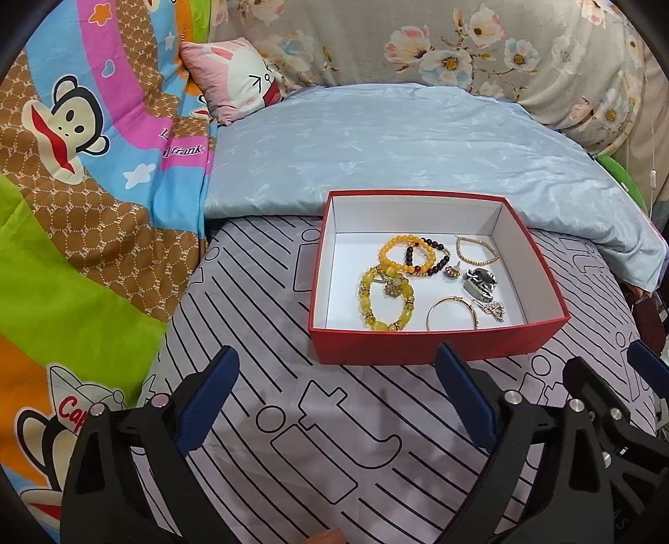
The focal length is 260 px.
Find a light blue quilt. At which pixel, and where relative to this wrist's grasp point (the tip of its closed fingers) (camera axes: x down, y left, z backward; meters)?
(397, 142), offset (-0.291, -0.126, -0.325)

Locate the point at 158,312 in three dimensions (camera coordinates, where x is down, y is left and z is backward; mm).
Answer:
(60, 260, -312)

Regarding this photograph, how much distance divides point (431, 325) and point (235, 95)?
83.2 centimetres

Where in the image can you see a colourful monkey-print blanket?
[84, 188]

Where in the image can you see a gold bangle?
(452, 314)

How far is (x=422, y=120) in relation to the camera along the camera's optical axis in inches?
22.43

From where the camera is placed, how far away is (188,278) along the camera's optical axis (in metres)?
0.340

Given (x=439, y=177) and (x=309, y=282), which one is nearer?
(x=309, y=282)

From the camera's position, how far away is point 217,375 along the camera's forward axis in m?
0.082

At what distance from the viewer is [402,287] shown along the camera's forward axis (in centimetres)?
26.7

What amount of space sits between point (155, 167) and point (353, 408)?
463mm

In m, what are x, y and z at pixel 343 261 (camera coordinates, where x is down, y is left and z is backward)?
(-0.012, -0.011, -0.305)

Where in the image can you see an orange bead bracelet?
(404,253)

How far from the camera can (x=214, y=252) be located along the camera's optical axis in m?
0.334

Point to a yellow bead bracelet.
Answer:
(387, 299)

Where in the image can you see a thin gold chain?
[477,251]

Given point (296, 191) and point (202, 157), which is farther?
point (202, 157)

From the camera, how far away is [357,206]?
307 millimetres

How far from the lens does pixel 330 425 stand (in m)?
0.185

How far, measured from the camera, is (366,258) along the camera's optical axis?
0.997 feet

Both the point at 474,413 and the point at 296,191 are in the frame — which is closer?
the point at 474,413

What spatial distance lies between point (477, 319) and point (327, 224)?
0.188 meters

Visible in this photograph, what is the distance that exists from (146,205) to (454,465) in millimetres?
496
